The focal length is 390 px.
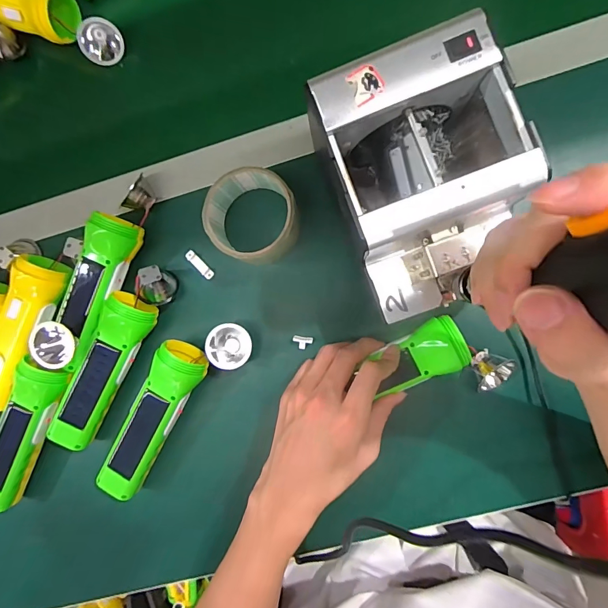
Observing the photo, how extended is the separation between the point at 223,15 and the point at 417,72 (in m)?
0.469

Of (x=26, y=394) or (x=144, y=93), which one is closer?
(x=26, y=394)

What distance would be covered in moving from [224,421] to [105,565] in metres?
0.208

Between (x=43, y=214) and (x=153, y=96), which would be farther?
(x=153, y=96)

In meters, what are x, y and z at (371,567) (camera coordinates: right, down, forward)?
(0.072, 0.279, 0.411)

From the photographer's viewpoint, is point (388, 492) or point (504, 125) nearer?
point (504, 125)

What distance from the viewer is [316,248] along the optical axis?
0.401 m

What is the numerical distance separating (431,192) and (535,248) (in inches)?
4.00

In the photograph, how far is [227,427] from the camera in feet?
1.370

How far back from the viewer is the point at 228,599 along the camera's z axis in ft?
1.095

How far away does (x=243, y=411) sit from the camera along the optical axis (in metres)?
0.416

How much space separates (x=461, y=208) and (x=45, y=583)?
1.871 feet

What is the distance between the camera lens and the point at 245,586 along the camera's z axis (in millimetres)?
323

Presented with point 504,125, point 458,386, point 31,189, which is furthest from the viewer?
point 31,189

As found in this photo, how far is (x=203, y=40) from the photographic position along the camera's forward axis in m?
0.596

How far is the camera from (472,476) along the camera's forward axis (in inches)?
15.34

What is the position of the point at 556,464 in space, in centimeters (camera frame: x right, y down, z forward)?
(24.4, 15.4, 37.5)

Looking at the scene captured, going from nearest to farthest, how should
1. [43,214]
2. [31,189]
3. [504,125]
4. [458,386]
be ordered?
[504,125]
[458,386]
[43,214]
[31,189]

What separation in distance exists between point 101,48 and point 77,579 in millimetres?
585

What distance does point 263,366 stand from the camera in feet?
1.344

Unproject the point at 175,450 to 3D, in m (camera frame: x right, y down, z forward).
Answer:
(-0.140, 0.158, 0.421)

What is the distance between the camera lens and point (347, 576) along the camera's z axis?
42.1 cm

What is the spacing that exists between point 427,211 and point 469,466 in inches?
10.84
